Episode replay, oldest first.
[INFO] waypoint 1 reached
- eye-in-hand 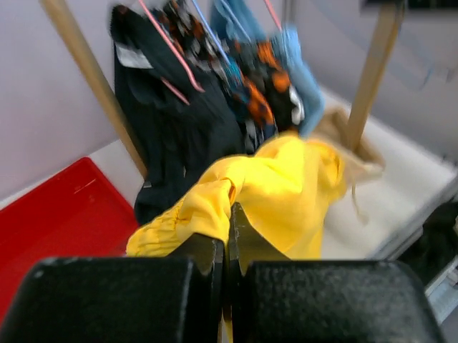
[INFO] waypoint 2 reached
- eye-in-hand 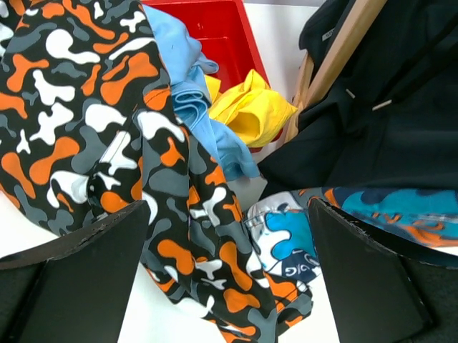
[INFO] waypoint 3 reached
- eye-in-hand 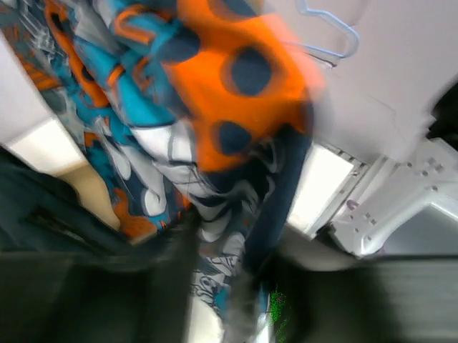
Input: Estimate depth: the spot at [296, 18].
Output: about 23.4 inches
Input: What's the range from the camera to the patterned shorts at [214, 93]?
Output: about 3.2 inches
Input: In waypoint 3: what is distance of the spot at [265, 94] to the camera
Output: about 3.0 inches
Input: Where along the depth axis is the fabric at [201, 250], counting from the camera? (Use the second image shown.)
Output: about 12.2 inches
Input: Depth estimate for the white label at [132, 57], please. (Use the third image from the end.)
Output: about 15.7 inches
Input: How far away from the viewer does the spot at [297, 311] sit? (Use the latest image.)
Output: about 2.5 inches
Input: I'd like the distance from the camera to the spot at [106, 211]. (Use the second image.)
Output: about 11.4 inches
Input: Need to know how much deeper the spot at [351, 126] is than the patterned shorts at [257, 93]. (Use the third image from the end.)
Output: about 14.6 inches
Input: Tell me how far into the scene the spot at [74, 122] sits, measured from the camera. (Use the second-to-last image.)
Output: about 10.6 inches
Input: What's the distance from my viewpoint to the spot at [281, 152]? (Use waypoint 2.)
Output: about 15.1 inches
